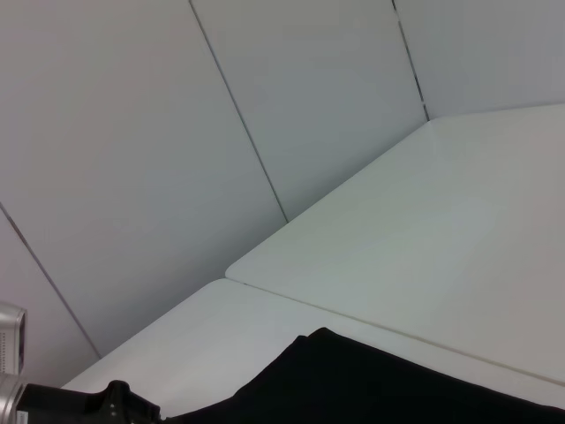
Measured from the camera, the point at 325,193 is 1.019 m away.
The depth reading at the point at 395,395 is 0.464 m.
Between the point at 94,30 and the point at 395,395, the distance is 0.627 m.
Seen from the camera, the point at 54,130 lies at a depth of 0.760 m.
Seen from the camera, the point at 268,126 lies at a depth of 0.931 m.
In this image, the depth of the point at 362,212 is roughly 0.851 m.
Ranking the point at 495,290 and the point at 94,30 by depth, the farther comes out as the point at 94,30.
